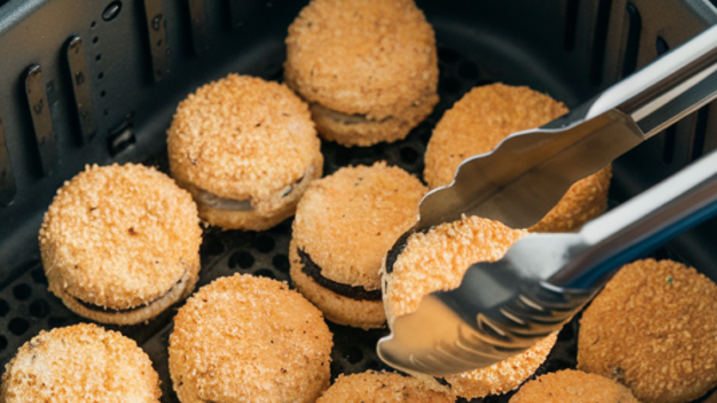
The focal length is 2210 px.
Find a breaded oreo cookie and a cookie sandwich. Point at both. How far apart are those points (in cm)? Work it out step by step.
Breaded oreo cookie: pixel (492, 129), depth ≈ 69.4 cm
Cookie sandwich: pixel (447, 273), depth ≈ 64.7 cm
Difference across the image ≈ 4.9 cm
Depth difference = 69.4 - 64.7 = 4.7 cm
Total distance = sqrt(difference across the image^2 + depth difference^2) = sqrt(4.9^2 + 4.7^2) = 6.8 cm
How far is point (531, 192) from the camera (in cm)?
63.6
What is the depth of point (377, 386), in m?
0.655
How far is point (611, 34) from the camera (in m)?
0.695
